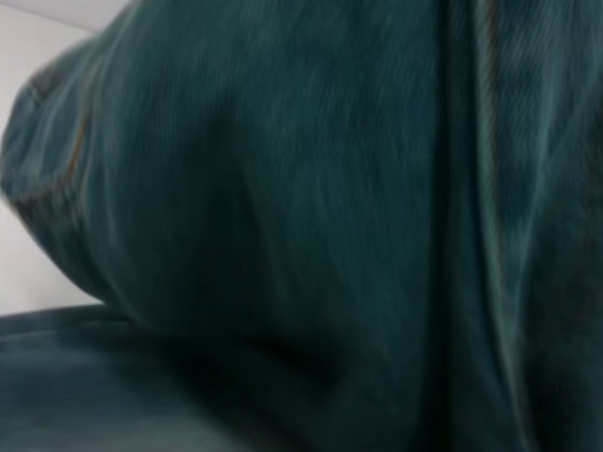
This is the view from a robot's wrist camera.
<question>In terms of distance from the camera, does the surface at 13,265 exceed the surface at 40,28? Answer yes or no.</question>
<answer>No</answer>
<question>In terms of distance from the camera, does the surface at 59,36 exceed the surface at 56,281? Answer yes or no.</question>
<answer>Yes</answer>
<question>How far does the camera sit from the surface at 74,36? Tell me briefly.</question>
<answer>The surface at 74,36 sits about 89.9 cm away.</answer>
